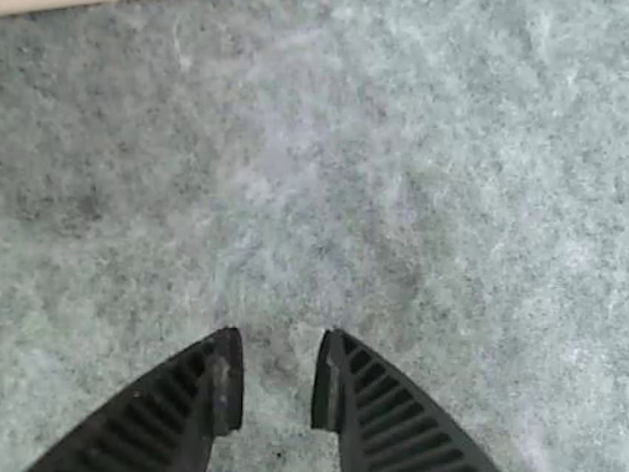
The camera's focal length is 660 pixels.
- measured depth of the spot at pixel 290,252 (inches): 6
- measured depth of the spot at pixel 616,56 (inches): 8
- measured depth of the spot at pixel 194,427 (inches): 4
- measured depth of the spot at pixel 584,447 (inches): 7
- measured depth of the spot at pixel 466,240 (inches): 7
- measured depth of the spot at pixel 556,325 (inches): 7
